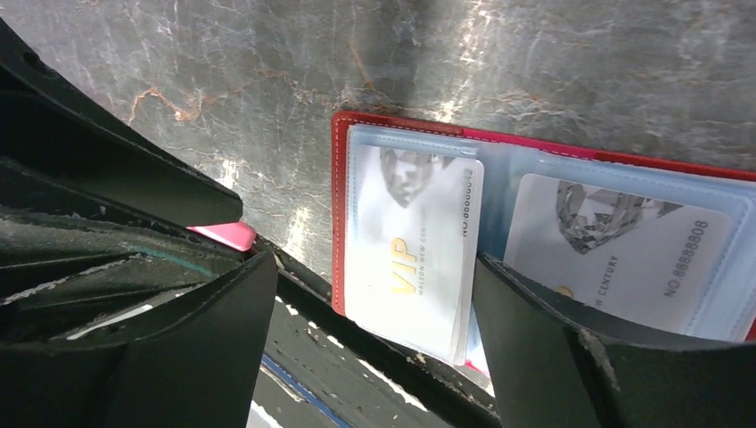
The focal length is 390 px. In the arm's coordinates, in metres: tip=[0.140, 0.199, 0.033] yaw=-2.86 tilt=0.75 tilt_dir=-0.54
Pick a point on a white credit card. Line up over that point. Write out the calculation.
White credit card: pixel (620, 249)
Going straight down, the gripper lands at: (389, 247)
Offset right in the image: about 0.079 m
Offset up in the image: about 0.019 m
Image right, in the arm's axes = (cos(yaw), sin(yaw)) = (cos(-2.86), sin(-2.86)) = (-0.961, -0.278)
Image up, in the arm's axes = (-sin(yaw), cos(yaw)) = (0.278, -0.961)
Move = offset right * image right + offset up * image up = 0.079 * (-0.961, -0.278) + 0.019 * (0.278, -0.961) = (-0.071, -0.040) m
Target = tip + move = (0.140, 0.199) + (-0.071, -0.040) = (0.069, 0.159) m
Length of the move = sqrt((-0.071)^2 + (-0.040)^2) = 0.081 m
Lined up before moving (within 0.02 m)? 0.081 >= 0.02, so no
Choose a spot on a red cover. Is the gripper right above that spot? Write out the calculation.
Red cover: pixel (345, 119)
Going straight down, the gripper lands at: (389, 247)
Offset right in the image: about -0.030 m
Offset up in the image: about 0.049 m
Image right, in the arm's axes = (cos(yaw), sin(yaw)) = (cos(-2.86), sin(-2.86)) = (-0.961, -0.278)
Image up, in the arm's axes = (-sin(yaw), cos(yaw)) = (0.278, -0.961)
Move = offset right * image right + offset up * image up = -0.030 * (-0.961, -0.278) + 0.049 * (0.278, -0.961) = (0.042, -0.039) m
Target = tip + move = (0.140, 0.199) + (0.042, -0.039) = (0.182, 0.160) m
Length of the move = sqrt(0.042^2 + (-0.039)^2) = 0.057 m
Lined up (within 0.02 m)? 0.057 >= 0.02, so no
